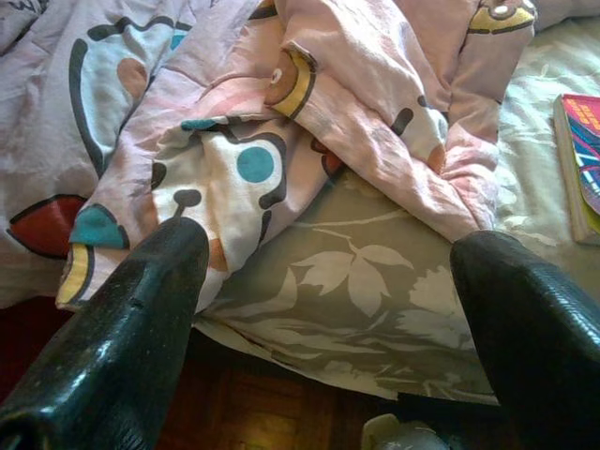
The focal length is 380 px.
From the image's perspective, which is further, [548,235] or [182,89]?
[182,89]

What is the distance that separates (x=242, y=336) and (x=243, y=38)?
0.301 m

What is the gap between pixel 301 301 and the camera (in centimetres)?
30.7

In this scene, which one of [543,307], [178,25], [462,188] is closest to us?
[543,307]

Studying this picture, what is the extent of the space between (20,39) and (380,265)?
1.146 ft

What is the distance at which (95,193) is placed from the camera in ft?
0.917

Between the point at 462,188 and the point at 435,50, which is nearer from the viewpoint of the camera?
the point at 462,188

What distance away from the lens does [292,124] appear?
291 mm

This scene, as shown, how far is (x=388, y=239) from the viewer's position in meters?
0.285

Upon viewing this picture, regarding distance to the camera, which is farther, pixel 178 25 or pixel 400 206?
pixel 178 25

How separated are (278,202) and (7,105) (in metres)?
0.218

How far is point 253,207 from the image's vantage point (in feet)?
0.872

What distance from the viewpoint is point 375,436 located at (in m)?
0.314

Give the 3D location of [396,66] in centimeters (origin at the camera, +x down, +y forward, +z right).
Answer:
(-12.0, 27.9, 7.2)

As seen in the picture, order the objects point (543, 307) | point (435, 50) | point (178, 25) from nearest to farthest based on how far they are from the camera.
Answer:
1. point (543, 307)
2. point (435, 50)
3. point (178, 25)

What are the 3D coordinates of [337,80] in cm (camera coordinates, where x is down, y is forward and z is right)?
(-10.9, 28.0, 2.8)

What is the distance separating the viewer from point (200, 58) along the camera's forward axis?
0.342 meters

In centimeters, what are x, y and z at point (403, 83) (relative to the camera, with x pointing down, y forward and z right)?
(-10.6, 27.9, 7.8)

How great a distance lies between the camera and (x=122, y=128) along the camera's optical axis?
1.006ft

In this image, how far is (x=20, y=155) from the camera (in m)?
0.272

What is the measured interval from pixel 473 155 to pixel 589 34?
0.255m

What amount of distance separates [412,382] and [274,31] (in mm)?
377

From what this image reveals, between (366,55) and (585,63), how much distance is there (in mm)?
258
